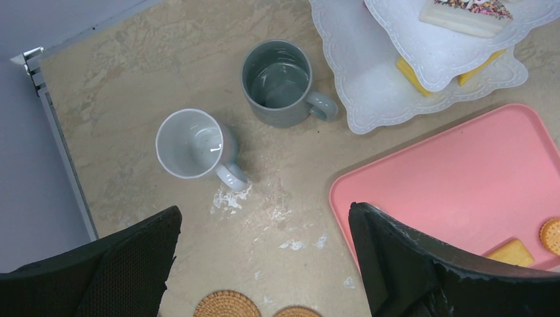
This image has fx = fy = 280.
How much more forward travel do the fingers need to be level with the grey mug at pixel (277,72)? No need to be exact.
287 millimetres
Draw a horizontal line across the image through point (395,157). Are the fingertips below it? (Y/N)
Y
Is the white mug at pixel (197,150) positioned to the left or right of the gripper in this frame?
left
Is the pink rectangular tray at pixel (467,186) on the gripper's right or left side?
right
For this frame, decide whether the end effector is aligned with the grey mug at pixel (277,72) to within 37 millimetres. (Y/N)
N
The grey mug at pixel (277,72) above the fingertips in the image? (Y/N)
Y
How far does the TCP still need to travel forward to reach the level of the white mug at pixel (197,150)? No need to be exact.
223 millimetres
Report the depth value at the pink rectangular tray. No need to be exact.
393 millimetres
